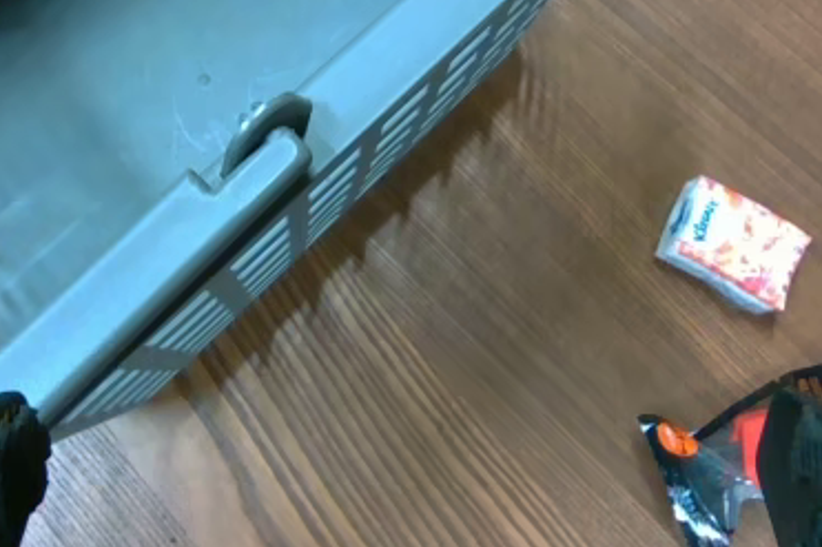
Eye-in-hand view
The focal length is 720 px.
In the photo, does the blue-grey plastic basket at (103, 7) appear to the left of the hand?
yep
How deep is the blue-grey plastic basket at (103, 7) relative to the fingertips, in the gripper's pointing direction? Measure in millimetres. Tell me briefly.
348 mm.
